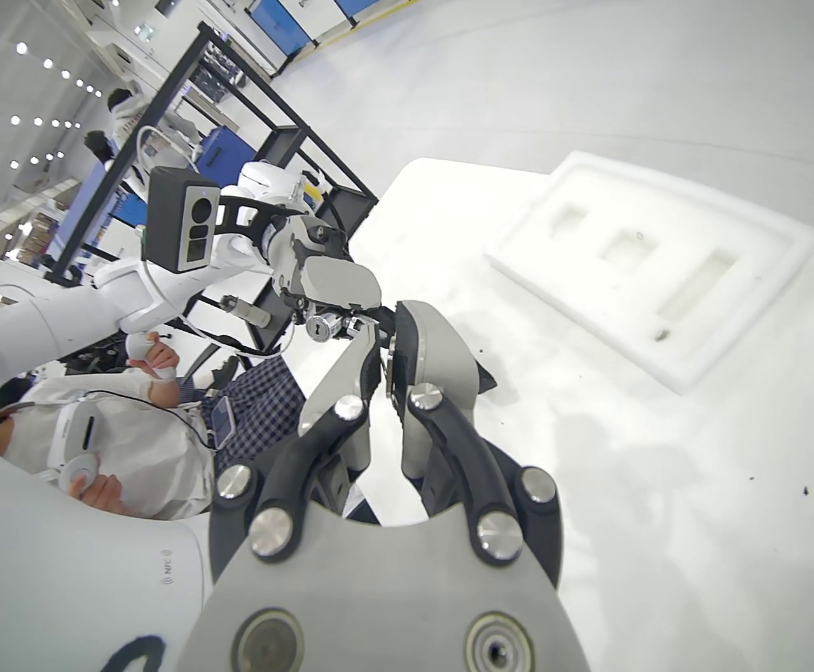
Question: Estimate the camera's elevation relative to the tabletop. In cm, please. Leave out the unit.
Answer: 42.0

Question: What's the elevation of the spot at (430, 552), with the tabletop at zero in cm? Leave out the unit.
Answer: 35.8

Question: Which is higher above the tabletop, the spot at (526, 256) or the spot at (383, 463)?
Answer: spot at (526, 256)

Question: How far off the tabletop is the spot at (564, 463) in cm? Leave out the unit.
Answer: 0.0

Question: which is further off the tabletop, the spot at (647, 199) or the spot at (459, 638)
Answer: spot at (459, 638)

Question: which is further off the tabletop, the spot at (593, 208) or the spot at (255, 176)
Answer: spot at (255, 176)

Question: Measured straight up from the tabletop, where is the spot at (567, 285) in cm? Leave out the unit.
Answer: 3.3

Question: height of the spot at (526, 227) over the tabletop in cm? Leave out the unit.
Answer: 3.4

